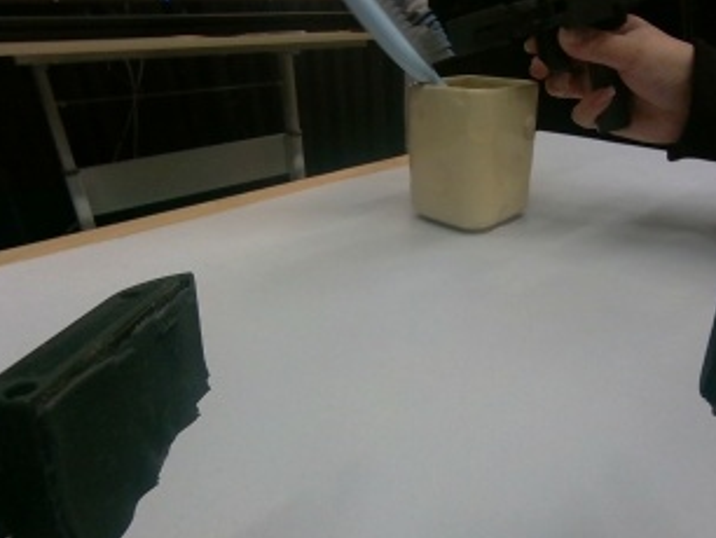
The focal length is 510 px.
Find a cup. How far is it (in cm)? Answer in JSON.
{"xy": [471, 115], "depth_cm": 36.9}
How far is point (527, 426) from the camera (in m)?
0.217
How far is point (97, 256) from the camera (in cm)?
38.3
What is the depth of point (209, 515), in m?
0.179
